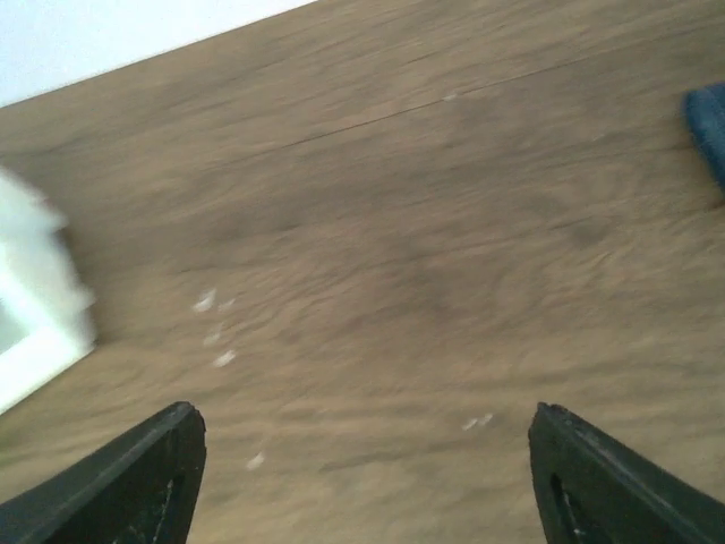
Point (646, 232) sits 245 mm from the camera.
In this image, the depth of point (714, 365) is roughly 211 mm.
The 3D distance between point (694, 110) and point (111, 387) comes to 406 mm.
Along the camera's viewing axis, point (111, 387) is 289 mm out.
